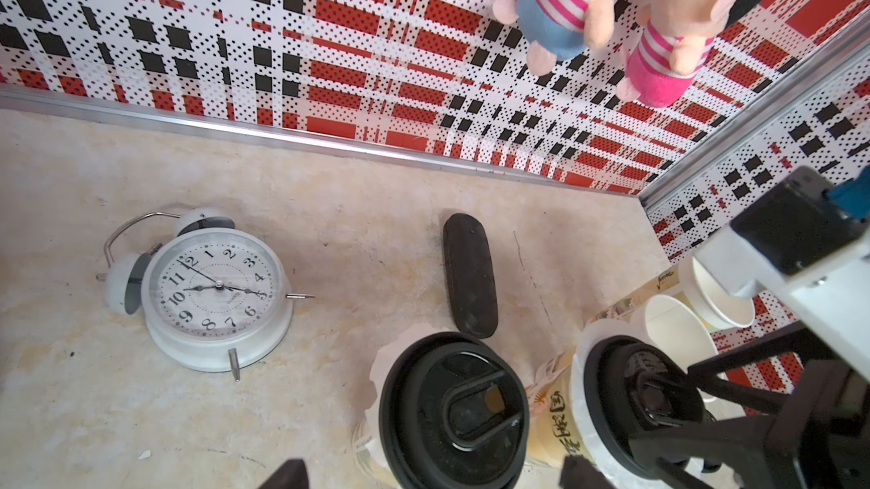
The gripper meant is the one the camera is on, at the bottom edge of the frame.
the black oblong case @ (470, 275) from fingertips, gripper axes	4.5 cm right, then 9.0 cm down, then 31.0 cm forward
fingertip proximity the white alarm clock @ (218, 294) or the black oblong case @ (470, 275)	the white alarm clock
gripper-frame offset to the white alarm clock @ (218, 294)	18.2 cm left, then 4.9 cm down, then 19.0 cm forward
